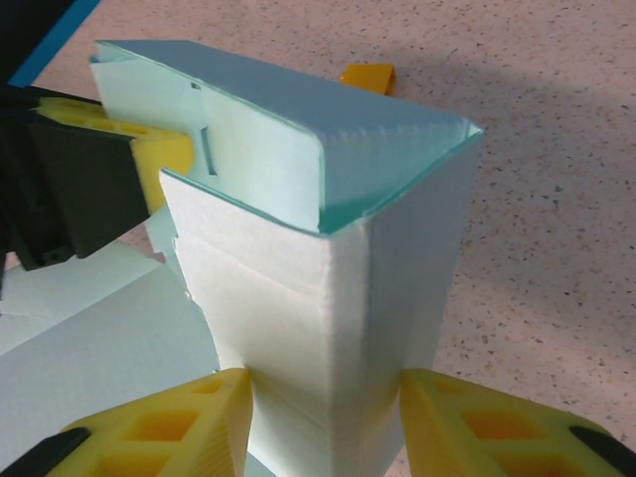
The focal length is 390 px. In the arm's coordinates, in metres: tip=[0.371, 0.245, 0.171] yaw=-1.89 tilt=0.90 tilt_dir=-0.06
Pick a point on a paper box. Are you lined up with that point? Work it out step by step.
Paper box: pixel (328, 298)
Spot straight below the gripper: (325, 387)
Offset right in the image ~ 0.013 m
Offset up in the image ~ 0.012 m
Image right, in the arm's axes = (cos(yaw), sin(yaw)) = (cos(-1.89), sin(-1.89)) = (-0.314, -0.949)
Image up, in the arm's axes = (-sin(yaw), cos(yaw)) = (0.949, -0.314)
Move = offset right * image right + offset up * image up = 0.013 * (-0.314, -0.949) + 0.012 * (0.949, -0.314) = (0.007, -0.016) m
Target = tip + move = (0.371, 0.245) + (0.007, -0.016) = (0.378, 0.229) m
Length of the move = sqrt(0.007**2 + (-0.016)**2) = 0.017 m
Lined up (within 0.02 m)? 0.017 < 0.02, so yes
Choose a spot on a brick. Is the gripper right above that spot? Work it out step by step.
Brick: pixel (367, 76)
Spot straight below the gripper: (325, 387)
Offset right in the image ~ -0.006 m, ignoring height (the point only appears right of the landing spot because of the viewpoint)
Offset up in the image ~ 0.235 m
Image right, in the arm's axes = (cos(yaw), sin(yaw)) = (cos(-1.89), sin(-1.89)) = (-0.314, -0.949)
Image up, in the arm's axes = (-sin(yaw), cos(yaw)) = (0.949, -0.314)
Move = offset right * image right + offset up * image up = -0.006 * (-0.314, -0.949) + 0.235 * (0.949, -0.314) = (0.225, -0.068) m
Target = tip + move = (0.371, 0.245) + (0.225, -0.068) = (0.596, 0.177) m
Length of the move = sqrt(0.225**2 + (-0.068)**2) = 0.235 m
Lined up (within 0.02 m)? 0.235 >= 0.02, so no
